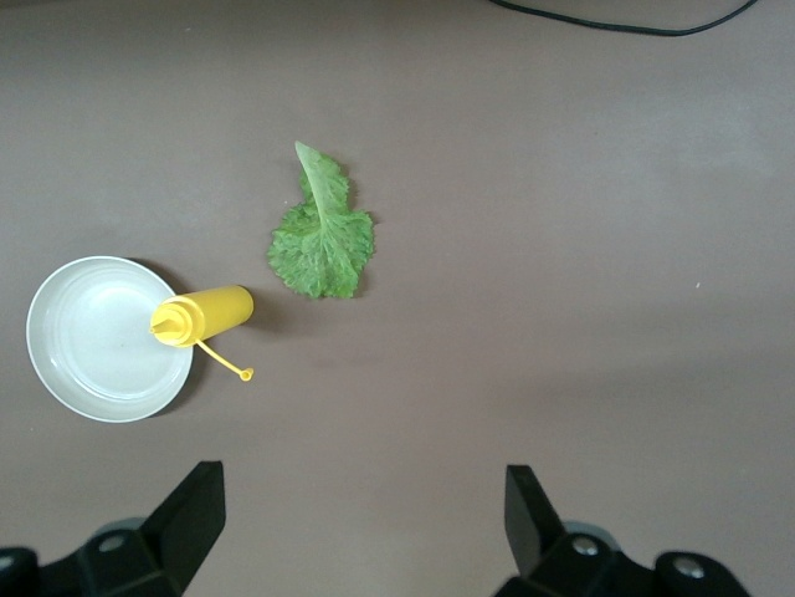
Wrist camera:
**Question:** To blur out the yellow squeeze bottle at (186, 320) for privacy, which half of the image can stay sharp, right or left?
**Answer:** right

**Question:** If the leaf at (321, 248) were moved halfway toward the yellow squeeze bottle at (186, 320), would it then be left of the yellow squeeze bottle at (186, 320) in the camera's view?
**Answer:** no

